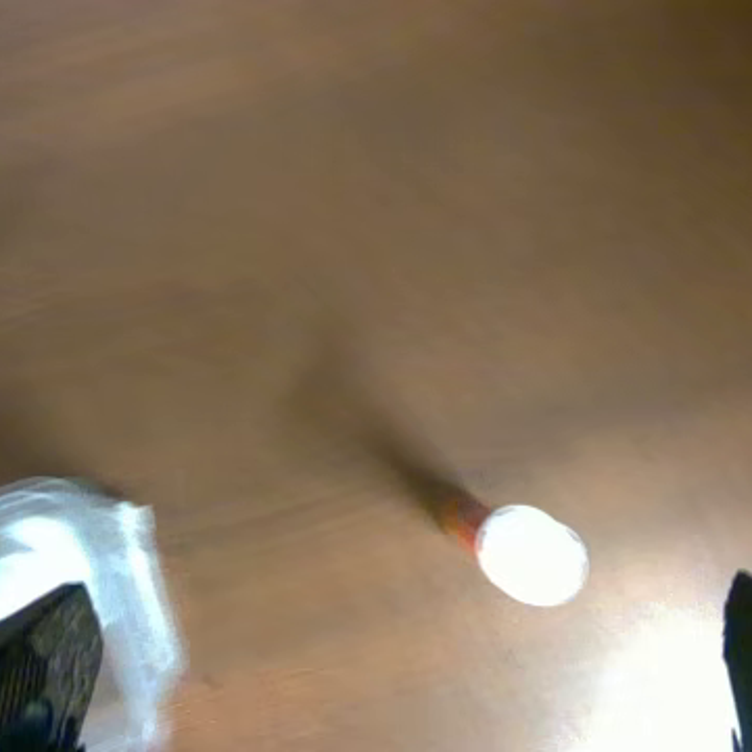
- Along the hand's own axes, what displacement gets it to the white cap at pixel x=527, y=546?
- right by 5.5 centimetres / down by 10.1 centimetres / forward by 14.2 centimetres
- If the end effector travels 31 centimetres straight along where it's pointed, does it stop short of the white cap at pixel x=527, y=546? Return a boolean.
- false
